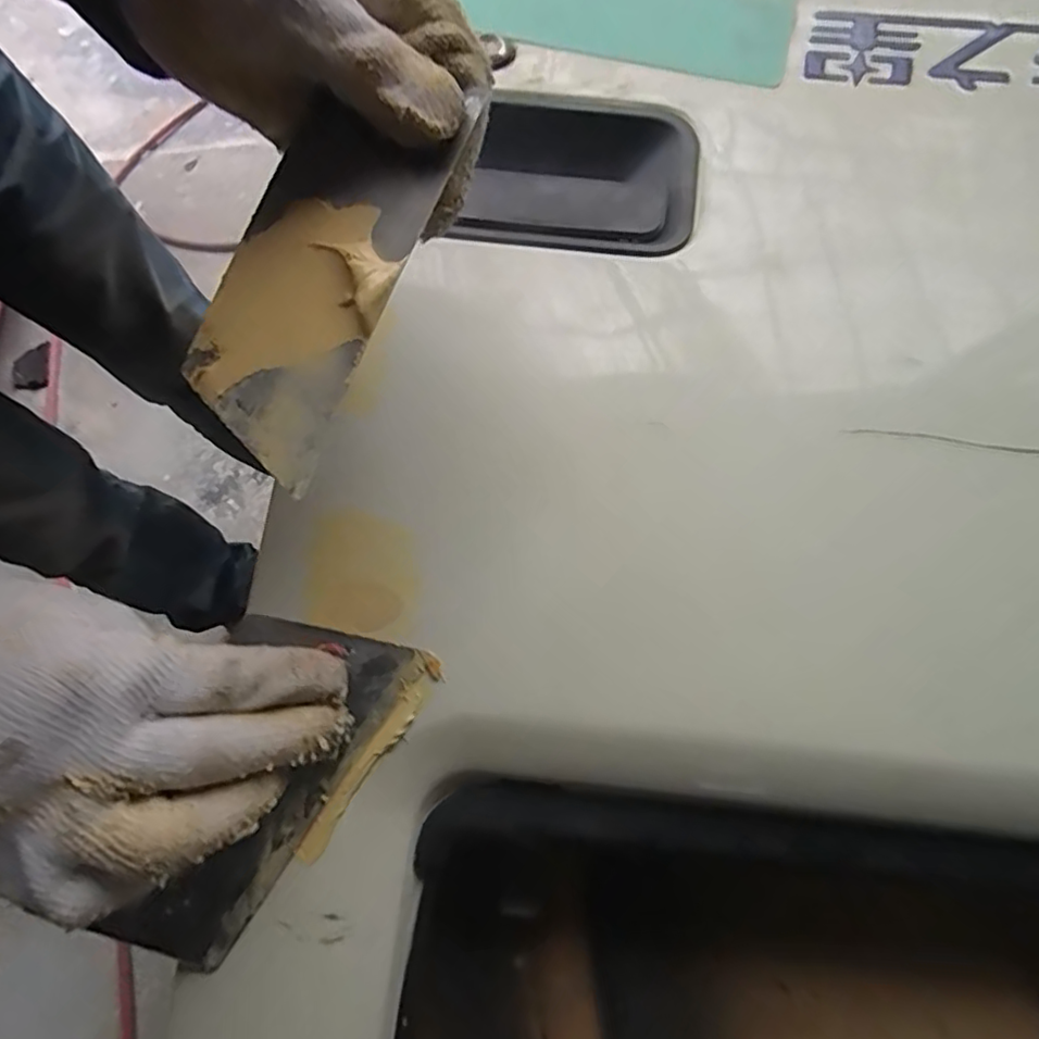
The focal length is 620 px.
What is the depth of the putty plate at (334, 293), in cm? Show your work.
Endpoints: (480, 91), (289, 494)
Physical span ≈ 15.0 cm
Span in pixels = √((480 - 289)² + (494 - 91)²) = 446 px
Distance from the camera = focal length × physical span / span in pixels = 620 × 15.0 / 446 = 20.9 cm
